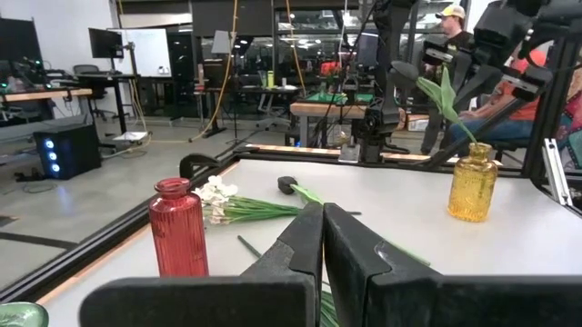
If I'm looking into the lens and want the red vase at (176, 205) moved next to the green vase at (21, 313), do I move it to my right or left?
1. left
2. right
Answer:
2
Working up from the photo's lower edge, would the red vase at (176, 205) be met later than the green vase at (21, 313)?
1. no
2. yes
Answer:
2
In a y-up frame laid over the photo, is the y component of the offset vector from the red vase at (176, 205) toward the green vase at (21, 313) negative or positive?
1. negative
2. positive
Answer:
1
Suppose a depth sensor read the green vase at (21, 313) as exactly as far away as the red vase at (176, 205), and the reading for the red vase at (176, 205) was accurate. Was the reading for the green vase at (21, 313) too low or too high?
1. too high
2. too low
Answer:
1
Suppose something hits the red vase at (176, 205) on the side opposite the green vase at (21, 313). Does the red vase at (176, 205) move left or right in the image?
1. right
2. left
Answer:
2
